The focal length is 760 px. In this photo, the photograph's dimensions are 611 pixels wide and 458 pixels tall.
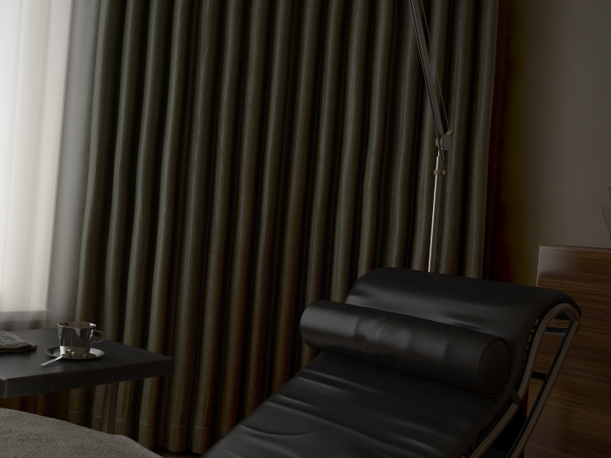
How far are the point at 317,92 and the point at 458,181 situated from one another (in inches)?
25.0

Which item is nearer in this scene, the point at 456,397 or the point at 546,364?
the point at 456,397

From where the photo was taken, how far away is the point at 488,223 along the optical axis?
3.01m

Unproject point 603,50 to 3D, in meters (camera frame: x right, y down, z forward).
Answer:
(1.05, -0.63, 2.71)

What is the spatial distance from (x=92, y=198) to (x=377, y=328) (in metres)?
1.44

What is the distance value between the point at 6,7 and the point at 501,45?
189 cm

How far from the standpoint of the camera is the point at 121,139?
9.21ft

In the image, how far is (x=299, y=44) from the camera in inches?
112

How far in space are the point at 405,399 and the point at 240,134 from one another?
1424 millimetres

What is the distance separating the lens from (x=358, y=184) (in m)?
2.91

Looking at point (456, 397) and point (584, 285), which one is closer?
point (456, 397)

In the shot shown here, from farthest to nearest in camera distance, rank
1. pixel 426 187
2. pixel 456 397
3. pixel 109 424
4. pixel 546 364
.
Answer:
pixel 426 187 > pixel 546 364 > pixel 109 424 > pixel 456 397

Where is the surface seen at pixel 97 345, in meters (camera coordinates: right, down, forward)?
(-0.58, 0.33, 2.10)

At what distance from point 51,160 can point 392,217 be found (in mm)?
1314

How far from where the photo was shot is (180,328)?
2.80m

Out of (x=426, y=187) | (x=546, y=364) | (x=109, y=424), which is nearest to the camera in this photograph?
(x=109, y=424)

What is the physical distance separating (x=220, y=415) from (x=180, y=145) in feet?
3.38

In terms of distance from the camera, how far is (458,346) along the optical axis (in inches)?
65.8

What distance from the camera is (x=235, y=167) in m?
2.89

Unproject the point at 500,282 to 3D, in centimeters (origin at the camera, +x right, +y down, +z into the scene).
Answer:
(48, 13, 192)

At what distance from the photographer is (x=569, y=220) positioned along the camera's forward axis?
9.12 ft

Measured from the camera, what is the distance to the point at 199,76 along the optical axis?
2800mm

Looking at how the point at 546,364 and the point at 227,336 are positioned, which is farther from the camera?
the point at 227,336
